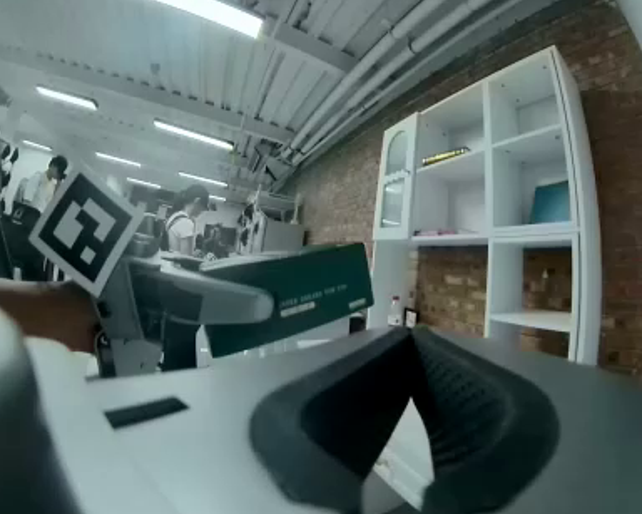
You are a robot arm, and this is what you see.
(1) Guess how far point (587, 183) is from the lens.
Solution: Approx. 17.0 in
(2) Depth of the spot near (291, 295) from the viewer?
Solution: Approx. 9.2 in
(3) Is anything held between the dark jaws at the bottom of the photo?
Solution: No, nothing appears to be held between the dark jaws.
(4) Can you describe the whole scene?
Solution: This is an indoor workspace with a corrugated ceiling, long bright lights, exposed pipes and a brick wall. A white shelving unit holding a few items is on the right, and people are in the background on the left. In the foreground are a gripper with dark jaws, a dark green box-like object, and a hand near a device with a black-and-white square marker.
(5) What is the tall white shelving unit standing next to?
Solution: The white shelving unit is standing next to a brick wall.
